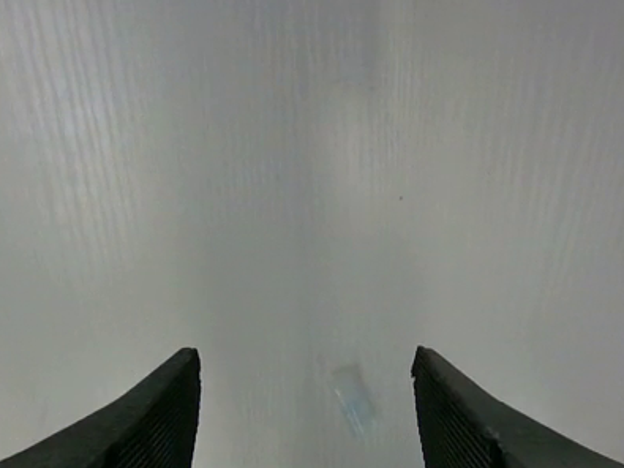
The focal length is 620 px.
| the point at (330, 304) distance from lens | 29.4 cm |
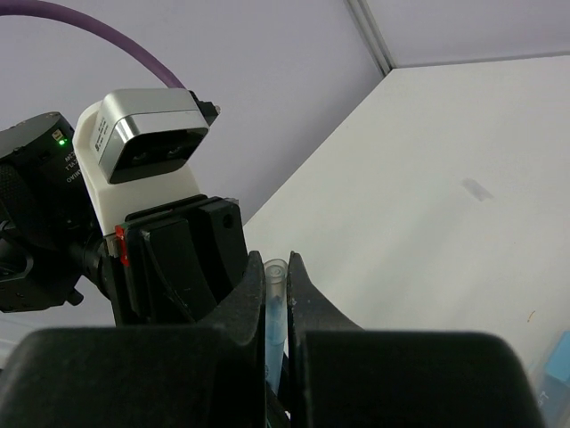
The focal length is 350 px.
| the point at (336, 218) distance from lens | 57.6 cm |
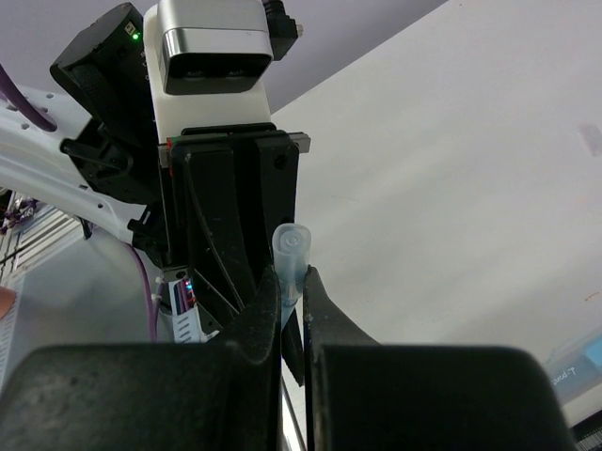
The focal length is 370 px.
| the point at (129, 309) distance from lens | 56.9 cm |
